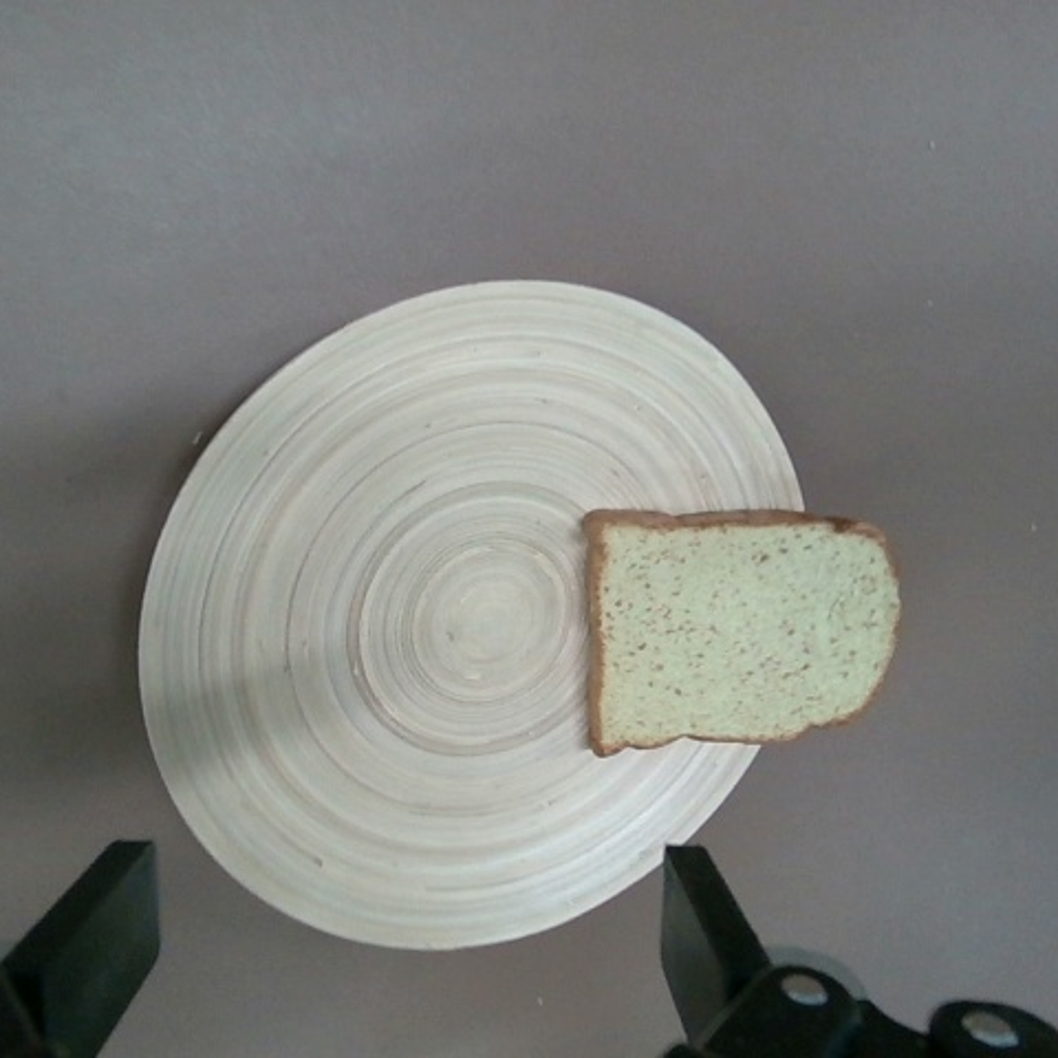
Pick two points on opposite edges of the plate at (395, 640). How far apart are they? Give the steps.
Real size ≈ 29.3 cm
Edges: (399, 947), (521, 283)
Size in pixels = √((521 - 399)² + (947 - 283)²) = 675 px
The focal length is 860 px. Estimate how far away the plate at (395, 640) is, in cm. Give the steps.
Depth = focal length × real size / size in pixels = 860 × 29.3 / 675 = 37.3 cm
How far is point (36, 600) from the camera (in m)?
0.328
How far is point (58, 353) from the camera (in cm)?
30.9
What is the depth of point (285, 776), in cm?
35.7
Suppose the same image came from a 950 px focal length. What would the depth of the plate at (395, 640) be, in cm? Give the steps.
Depth = focal length × real size / size in pixels = 950 × 29.3 / 675 = 41.2 cm
